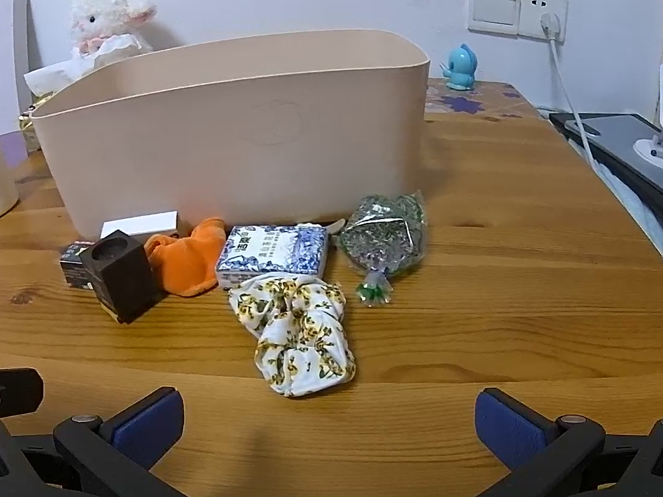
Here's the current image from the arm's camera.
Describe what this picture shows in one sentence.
A robot gripper is facing a wooden table with a large bin and several small items in front of it.
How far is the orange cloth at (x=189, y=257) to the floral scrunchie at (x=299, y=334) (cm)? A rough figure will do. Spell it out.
ten centimetres
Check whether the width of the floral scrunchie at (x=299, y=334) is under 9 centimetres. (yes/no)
yes
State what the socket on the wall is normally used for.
Supplying power to electrical devices
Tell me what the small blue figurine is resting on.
The blue figurine is on a patterned surface at the back of the table.
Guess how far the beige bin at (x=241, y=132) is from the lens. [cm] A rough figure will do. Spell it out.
twenty-eight centimetres
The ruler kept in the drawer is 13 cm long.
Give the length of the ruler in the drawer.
13 cm
